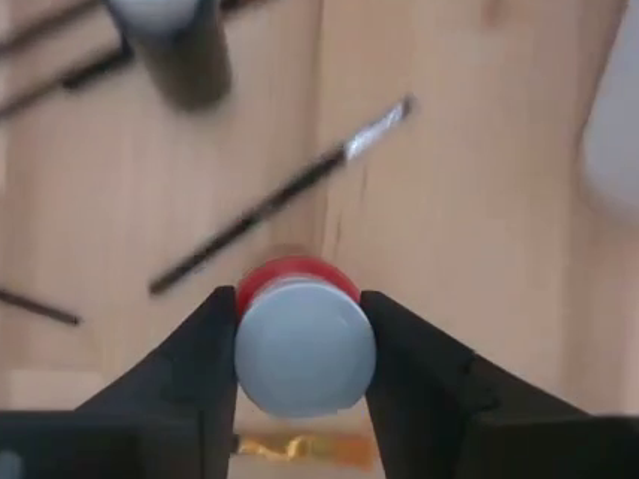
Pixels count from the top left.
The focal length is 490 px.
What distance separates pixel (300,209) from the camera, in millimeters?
Roughly 214 millimeters from the viewpoint.

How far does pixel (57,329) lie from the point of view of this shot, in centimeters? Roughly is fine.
20 centimeters, roughly.

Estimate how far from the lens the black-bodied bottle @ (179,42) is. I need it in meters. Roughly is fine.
0.14 meters from the camera.

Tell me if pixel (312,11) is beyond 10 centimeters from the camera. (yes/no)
yes

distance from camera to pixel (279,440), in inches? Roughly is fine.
The depth is 8 inches.

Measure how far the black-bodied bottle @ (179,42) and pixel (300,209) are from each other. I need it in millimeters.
Around 91 millimeters, point to point.

